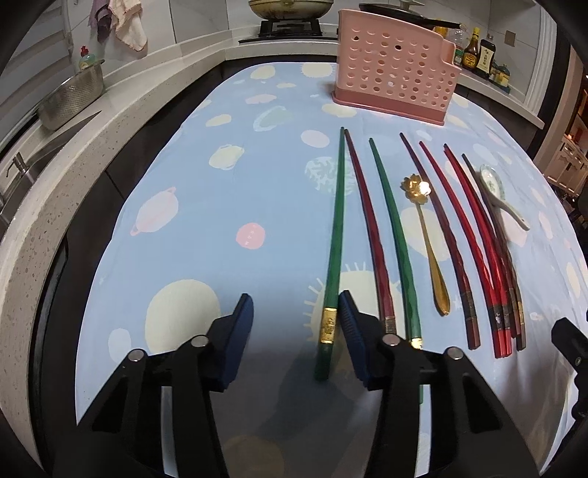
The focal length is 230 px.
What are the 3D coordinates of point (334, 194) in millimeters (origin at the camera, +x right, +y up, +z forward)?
(31, 34, 169)

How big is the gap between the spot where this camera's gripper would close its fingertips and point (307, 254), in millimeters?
28

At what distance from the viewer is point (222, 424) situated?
83 mm

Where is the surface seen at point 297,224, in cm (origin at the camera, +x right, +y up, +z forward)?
(0.2, 1.0, 15.3)

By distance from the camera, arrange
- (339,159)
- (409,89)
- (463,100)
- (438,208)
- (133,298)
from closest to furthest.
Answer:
1. (133,298)
2. (438,208)
3. (339,159)
4. (409,89)
5. (463,100)

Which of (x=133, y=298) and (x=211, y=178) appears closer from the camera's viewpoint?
(x=133, y=298)

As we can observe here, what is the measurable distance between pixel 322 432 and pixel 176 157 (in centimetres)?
25.7

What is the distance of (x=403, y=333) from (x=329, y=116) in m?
0.24

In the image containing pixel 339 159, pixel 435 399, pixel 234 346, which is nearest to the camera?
pixel 435 399

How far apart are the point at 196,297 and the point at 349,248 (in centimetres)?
10.0

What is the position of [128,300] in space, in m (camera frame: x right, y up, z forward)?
(-0.113, -0.042, 0.119)

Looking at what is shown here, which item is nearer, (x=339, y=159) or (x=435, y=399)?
(x=435, y=399)

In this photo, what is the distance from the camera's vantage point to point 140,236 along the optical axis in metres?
0.15

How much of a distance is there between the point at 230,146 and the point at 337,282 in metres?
0.17

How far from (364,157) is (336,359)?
0.18 metres

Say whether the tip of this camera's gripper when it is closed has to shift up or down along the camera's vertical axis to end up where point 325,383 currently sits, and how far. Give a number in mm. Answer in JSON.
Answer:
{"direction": "down", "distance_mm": 39}

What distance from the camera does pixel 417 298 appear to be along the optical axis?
12.2 cm

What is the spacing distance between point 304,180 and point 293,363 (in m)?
0.13

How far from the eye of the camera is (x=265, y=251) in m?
0.14

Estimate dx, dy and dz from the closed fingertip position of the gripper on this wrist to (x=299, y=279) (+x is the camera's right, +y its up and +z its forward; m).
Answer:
(0.003, 0.011, 0.000)

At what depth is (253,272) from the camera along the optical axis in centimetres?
13.3

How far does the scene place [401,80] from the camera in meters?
0.23

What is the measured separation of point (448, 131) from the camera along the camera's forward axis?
254 mm

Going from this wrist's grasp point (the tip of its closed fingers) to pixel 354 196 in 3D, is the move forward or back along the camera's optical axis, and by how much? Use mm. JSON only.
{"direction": "forward", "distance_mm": 38}

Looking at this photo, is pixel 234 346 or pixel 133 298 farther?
pixel 133 298

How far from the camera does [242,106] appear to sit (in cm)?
26.8

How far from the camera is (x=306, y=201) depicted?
0.17 meters
